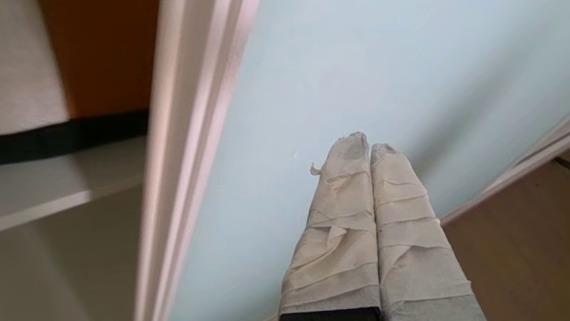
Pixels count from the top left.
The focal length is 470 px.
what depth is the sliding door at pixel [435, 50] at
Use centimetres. Around 33 cm.
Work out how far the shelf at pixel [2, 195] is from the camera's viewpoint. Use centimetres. The depth is 36 cm.
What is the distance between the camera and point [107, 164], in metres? That's 0.39 m.
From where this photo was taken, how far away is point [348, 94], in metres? The depth is 0.31 m.
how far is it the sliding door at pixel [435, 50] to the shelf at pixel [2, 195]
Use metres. Straight line: 0.33 m.
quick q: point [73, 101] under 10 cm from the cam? no
